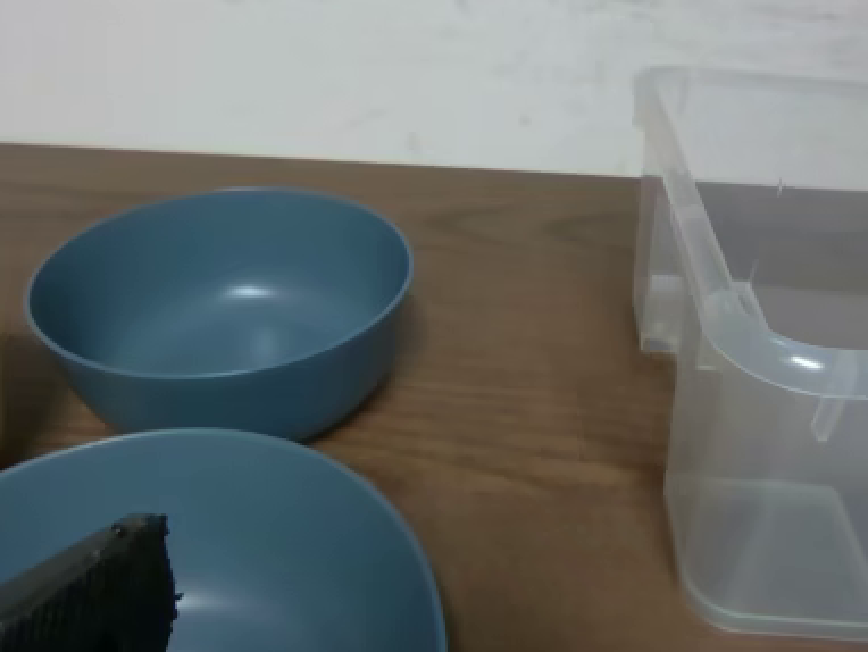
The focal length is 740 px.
Operator: If each half of the frame held a separate inventory, which half's inventory, right or left, would be missing the blue bowl at [214, 305]?
Robot: right
Operator: Should the camera pan right to bring the blue bowl at [214, 305] to the centre of the shot?
Robot: no
